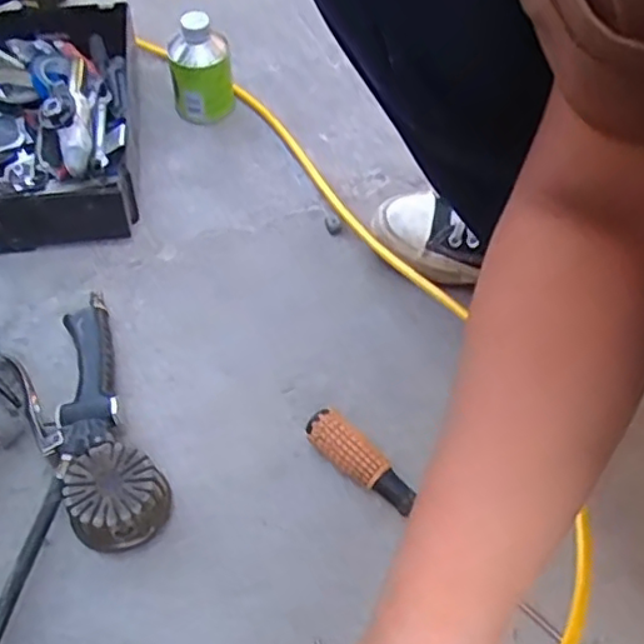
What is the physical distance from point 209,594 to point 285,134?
489mm

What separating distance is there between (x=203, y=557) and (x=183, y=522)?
3.2 centimetres

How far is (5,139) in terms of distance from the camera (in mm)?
749

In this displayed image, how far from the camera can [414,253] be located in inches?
25.81

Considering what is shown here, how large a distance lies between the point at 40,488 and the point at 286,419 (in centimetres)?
20.1

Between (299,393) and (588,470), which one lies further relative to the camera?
(299,393)

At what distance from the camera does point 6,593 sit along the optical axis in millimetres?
450

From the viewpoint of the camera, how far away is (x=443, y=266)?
0.649 meters

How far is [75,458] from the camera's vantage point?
0.510 meters

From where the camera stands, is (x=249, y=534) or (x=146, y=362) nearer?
(x=249, y=534)

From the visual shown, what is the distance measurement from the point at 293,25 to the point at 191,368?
1.662 ft

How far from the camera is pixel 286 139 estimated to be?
778 millimetres

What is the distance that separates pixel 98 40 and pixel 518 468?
0.684 m

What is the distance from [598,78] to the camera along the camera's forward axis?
0.258 meters

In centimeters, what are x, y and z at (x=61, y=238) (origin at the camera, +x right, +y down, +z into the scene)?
(-24.2, -7.7, 65.8)

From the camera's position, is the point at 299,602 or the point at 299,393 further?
the point at 299,393

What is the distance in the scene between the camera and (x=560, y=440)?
0.306 metres

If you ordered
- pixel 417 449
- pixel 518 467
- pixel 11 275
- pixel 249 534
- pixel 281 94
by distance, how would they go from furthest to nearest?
pixel 281 94 > pixel 11 275 > pixel 417 449 > pixel 249 534 > pixel 518 467

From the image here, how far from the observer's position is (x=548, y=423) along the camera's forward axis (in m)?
0.307

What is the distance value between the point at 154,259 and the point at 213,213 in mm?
81

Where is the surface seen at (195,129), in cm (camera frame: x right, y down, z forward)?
(-14.1, -21.0, 80.8)

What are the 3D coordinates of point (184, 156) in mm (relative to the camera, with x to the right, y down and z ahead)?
(-148, -174, 774)

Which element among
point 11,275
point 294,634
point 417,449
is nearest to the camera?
point 294,634
